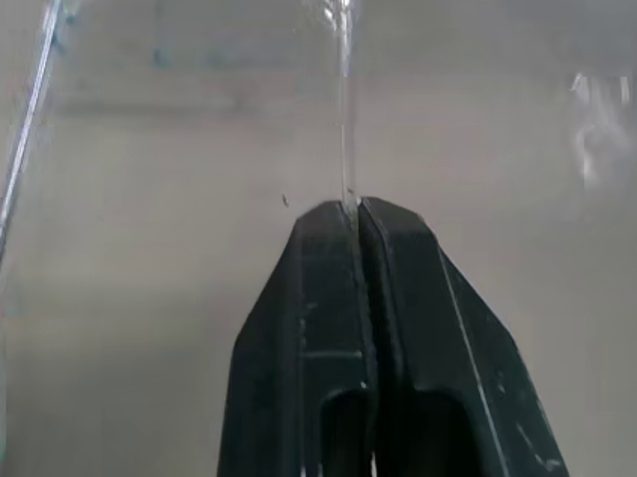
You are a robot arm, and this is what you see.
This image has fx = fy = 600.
Taking 20 centimeters as the threshold, is the spot at (383, 230) beyond it from the camera? Yes or no?
no

Taking 3 centimeters as the threshold, is the spot at (339, 325) beyond it from the camera? Yes or no?
yes

Taking 3 centimeters as the threshold, is the spot at (324, 315) beyond it from the camera? Yes or no?
yes

Taking 3 centimeters as the threshold, is the spot at (362, 354) beyond it from the camera? Yes or no?
yes

Taking 3.6 centimeters as the threshold, is the spot at (244, 379) beyond it from the camera? Yes or no?
yes

Taking 10 centimeters as the threshold, is the spot at (425, 367) beyond it from the camera? Yes or no?
no

Give the depth of the spot at (298, 267) relative to the camera. Use cm. Reply in plain English.
Looking through the camera, the spot at (298, 267) is about 7.2 centimeters away.

The spot at (324, 315) is how far from the spot at (339, 325) (cm)? Reply in plain English.
The spot at (339, 325) and the spot at (324, 315) sit about 0.2 centimeters from each other.

